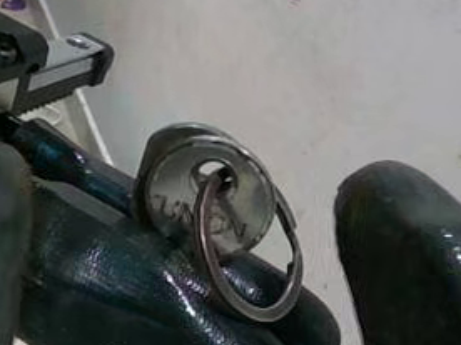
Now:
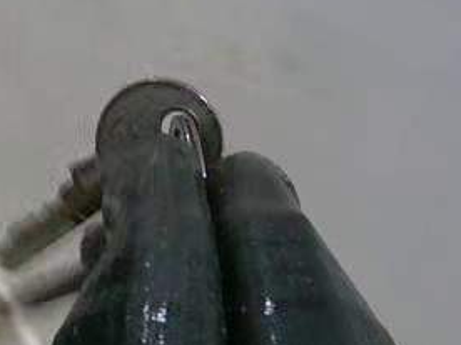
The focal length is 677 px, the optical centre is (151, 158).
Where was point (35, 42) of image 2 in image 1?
[253, 119]
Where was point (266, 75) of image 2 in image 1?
out of view
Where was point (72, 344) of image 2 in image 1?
on the gripper
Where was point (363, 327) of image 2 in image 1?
on the gripper
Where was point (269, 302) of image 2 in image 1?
on the gripper
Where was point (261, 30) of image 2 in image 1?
out of view
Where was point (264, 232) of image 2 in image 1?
on the gripper
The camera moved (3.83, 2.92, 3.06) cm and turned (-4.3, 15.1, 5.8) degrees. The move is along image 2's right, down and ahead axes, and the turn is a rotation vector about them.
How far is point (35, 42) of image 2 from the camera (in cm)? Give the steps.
Same point in image 1: (253, 119)
Lens distortion: small
With the camera's turn undone = (253, 119) rotated by (4.3, -15.1, -5.8) degrees = (67, 67)
Disparity in x = 67 − 35 = 32 px
Pixels from centre = 67 − 151 = -84 px
Depth = (focal length × move right − pixels from centre × move ahead) / disparity = (677 × 3.83 − (-84) × 3.06) / 32 = (2592.91 − (-257.04)) / 32 = 2849.95 / 32 = 89.1 cm
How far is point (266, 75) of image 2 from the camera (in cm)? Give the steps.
Same point in image 1: out of view, so can't triangulate
Depth ≈ 59.7 cm
